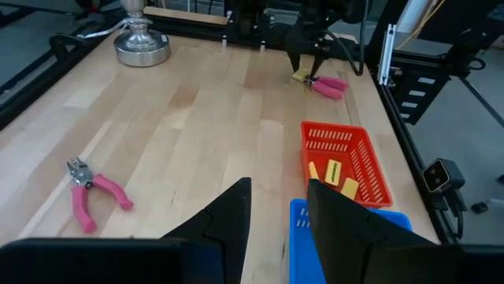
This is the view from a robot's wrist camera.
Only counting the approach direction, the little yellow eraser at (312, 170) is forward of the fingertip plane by 27 cm.
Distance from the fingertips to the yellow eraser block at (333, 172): 33 cm.
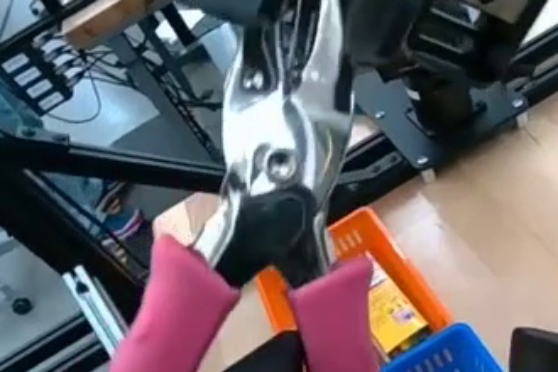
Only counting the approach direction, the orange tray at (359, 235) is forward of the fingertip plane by 34 cm.
